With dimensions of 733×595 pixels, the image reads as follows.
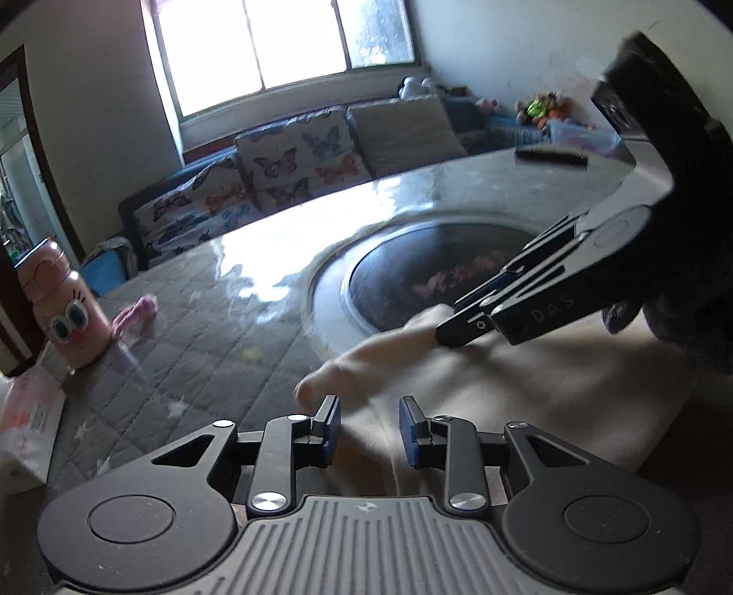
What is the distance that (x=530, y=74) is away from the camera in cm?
151.6

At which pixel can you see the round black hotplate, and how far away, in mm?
(440,279), 303 mm

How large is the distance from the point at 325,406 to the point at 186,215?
1.638 m

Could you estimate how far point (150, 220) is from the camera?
4.515 ft

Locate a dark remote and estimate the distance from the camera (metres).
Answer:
[550, 158], 0.571 metres

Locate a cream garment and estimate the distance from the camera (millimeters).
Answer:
(527, 385), 165 millimeters

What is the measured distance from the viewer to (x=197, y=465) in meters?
0.068

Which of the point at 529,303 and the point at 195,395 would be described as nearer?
the point at 529,303

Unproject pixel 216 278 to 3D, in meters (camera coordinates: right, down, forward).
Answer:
(-0.189, -0.054, 0.389)

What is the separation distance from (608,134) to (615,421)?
165.7cm

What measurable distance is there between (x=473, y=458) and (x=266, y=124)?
249.5 centimetres

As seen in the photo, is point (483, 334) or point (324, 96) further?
point (324, 96)

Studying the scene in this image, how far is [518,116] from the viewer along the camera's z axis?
1.600 meters

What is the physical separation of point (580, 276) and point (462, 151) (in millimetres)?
1976

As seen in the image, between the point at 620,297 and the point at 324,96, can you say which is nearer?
the point at 620,297

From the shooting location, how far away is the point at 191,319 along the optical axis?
0.327 meters

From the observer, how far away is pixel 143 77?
3.749 ft

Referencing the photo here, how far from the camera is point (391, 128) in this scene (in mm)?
1655

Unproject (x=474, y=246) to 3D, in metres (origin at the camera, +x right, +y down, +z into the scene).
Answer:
(0.111, -0.080, 0.342)

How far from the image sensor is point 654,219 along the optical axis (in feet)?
0.296
